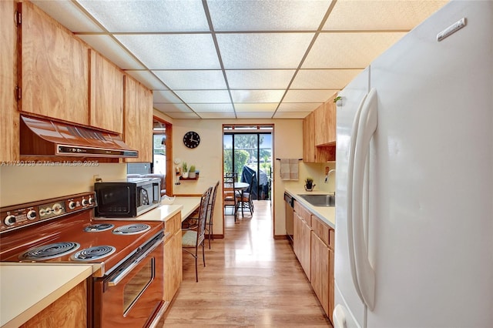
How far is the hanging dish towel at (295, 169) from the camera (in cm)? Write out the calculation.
Opposite edges: (294, 158), (294, 180)
Real size ≈ 38.8 cm
Size in pixels = 180 - 158 = 22 px
Focal length ≈ 220 px
Distance from the camera = focal length × real size / size in pixels = 220 × 38.8 / 22 = 388.0 cm
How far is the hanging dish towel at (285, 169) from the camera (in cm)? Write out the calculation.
Opposite edges: (285, 158), (285, 180)
Real size ≈ 38.8 cm
Size in pixels = 180 - 158 = 22 px
Distance from the camera = focal length × real size / size in pixels = 220 × 38.8 / 22 = 388.0 cm
